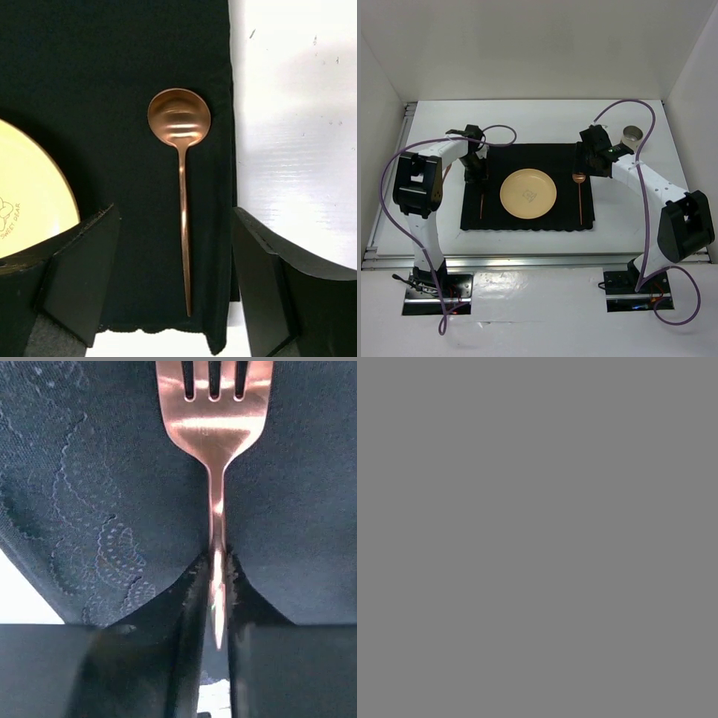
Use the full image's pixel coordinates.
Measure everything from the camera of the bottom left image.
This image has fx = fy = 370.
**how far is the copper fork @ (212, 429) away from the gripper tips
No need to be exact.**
0.07 meters

